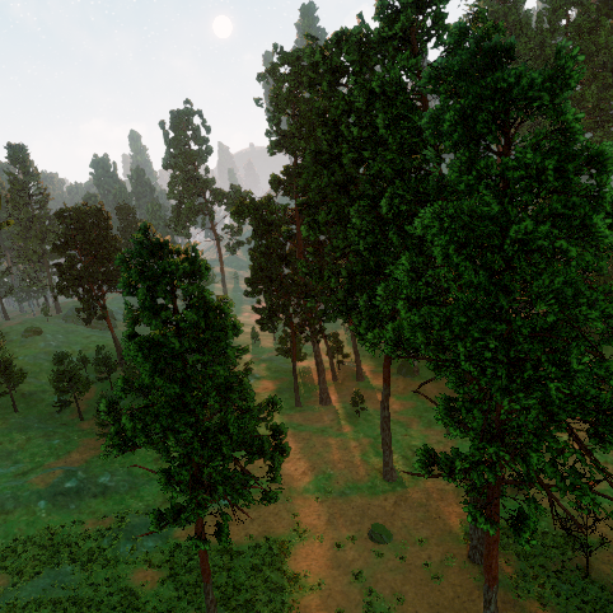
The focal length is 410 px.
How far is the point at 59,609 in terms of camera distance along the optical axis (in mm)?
24463

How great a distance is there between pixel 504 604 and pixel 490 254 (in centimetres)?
2518

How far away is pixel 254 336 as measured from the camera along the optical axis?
7366 centimetres

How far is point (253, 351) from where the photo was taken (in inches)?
2775

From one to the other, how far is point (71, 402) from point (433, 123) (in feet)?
153

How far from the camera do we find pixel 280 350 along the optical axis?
194 ft

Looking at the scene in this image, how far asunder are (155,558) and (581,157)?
34.3m

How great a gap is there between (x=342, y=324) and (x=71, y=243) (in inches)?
1816

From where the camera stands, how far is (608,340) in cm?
1579

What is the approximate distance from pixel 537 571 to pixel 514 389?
23.0m

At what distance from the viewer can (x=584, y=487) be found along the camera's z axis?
1398cm

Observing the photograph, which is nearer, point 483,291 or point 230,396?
point 483,291

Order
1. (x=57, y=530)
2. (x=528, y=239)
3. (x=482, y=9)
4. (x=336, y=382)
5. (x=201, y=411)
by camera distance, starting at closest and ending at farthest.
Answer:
1. (x=528, y=239)
2. (x=201, y=411)
3. (x=482, y=9)
4. (x=57, y=530)
5. (x=336, y=382)

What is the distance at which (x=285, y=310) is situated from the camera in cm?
4493

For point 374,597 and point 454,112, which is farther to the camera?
point 374,597

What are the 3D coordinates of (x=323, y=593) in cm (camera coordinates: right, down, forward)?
(101, 1900, 2777)

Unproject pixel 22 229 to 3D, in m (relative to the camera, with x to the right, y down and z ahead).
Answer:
(-52.14, -14.18, 69.75)

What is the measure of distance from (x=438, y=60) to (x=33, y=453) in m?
46.5

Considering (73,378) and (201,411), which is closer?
(201,411)

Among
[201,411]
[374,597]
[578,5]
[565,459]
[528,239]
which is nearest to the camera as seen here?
[528,239]

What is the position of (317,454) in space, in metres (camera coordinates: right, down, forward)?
(0.90, 14.83, 41.64)

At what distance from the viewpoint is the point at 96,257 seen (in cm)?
5428

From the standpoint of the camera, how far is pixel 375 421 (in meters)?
48.7
